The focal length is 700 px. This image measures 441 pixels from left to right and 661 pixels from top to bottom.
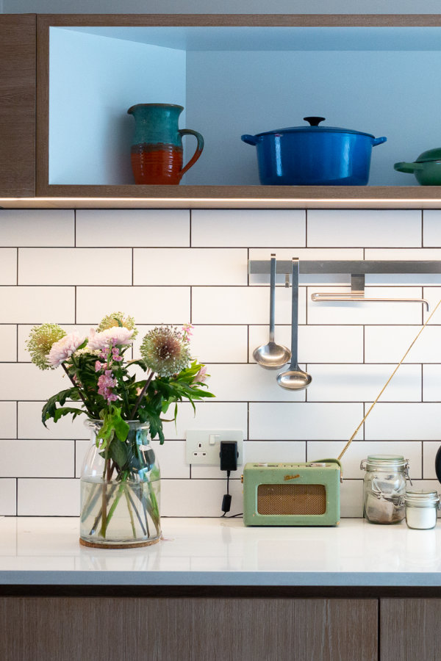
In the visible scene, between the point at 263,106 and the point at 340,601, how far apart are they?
3.87 ft

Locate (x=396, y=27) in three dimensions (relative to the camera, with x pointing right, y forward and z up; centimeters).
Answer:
(38, 152, 65)

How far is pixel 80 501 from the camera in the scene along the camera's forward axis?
163 cm

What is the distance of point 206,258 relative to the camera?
1784 mm

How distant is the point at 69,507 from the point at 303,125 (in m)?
1.13

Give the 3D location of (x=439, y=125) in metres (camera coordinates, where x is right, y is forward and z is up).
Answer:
(0.55, 1.78, 0.52)

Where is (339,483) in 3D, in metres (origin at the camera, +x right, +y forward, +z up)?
(0.27, 1.63, -0.35)

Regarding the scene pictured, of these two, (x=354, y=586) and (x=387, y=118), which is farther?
(x=387, y=118)

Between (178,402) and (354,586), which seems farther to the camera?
(178,402)

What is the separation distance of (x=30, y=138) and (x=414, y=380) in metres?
1.08

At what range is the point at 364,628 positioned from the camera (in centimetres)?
127

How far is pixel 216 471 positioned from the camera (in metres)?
1.78

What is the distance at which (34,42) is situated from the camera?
58.6 inches

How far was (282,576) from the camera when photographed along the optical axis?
1.26 m

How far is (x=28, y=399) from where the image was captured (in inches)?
70.2

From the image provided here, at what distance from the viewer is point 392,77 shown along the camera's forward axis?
5.83 feet

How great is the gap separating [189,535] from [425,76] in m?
1.26

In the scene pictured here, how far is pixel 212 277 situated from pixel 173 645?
0.87 metres

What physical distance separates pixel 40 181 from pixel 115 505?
700mm

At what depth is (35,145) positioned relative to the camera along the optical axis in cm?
149

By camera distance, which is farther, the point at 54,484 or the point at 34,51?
the point at 54,484
